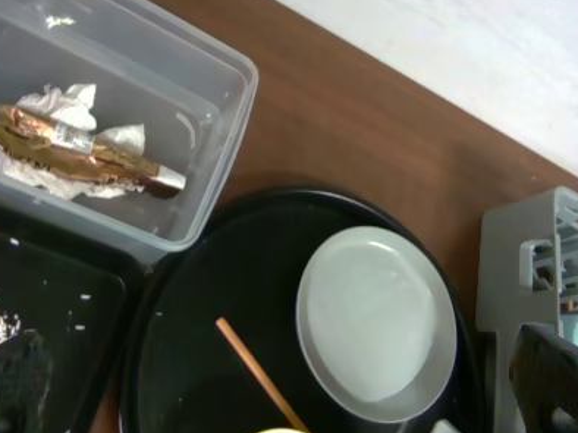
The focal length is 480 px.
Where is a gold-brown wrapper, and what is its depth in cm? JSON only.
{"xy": [38, 141], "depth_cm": 36.4}
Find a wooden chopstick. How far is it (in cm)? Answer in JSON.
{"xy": [223, 326], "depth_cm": 42.5}
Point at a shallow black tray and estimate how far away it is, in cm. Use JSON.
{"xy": [194, 399], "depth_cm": 39.5}
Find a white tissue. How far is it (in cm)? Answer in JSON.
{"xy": [65, 106], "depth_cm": 38.2}
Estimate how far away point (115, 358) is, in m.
0.38
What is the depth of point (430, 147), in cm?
62.8
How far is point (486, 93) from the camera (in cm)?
65.0
